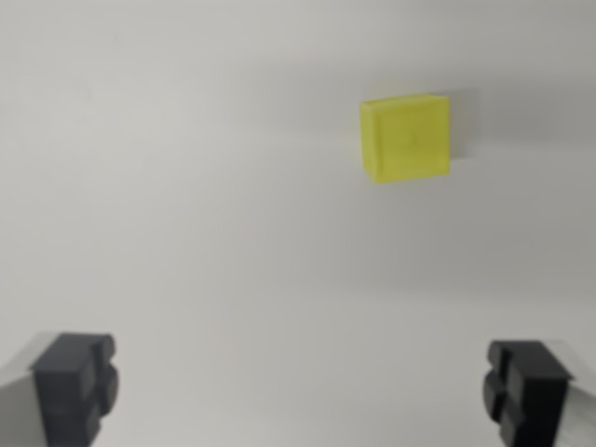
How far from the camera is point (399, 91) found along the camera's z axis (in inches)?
14.68

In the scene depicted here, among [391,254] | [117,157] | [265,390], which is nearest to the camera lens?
[117,157]

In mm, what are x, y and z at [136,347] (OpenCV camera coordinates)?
(-156, 114, 438)

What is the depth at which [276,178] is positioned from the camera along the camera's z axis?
39.2 cm

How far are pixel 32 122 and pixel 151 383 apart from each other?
9.94 inches

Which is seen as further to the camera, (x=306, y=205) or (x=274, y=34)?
(x=306, y=205)

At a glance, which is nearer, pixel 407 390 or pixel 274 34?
pixel 274 34

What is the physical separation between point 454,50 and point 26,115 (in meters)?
0.339

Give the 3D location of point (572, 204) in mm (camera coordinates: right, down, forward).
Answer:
(226, -17, 402)

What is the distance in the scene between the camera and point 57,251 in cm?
41.0

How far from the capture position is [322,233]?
0.407m

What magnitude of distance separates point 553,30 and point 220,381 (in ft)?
1.348

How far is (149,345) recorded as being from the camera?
437 millimetres

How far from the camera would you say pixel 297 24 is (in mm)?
358

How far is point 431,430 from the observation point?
0.472 m

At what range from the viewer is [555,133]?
0.384 meters

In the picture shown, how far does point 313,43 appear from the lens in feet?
1.187

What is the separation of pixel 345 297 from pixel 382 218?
0.080m

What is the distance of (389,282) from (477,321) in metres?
0.091

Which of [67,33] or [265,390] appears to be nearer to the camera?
[67,33]

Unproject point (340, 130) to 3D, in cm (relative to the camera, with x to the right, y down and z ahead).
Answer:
(2.8, -7.6, 38.1)

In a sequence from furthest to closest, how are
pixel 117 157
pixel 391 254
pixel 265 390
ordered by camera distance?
pixel 265 390 → pixel 391 254 → pixel 117 157

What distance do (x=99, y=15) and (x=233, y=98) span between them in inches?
4.50
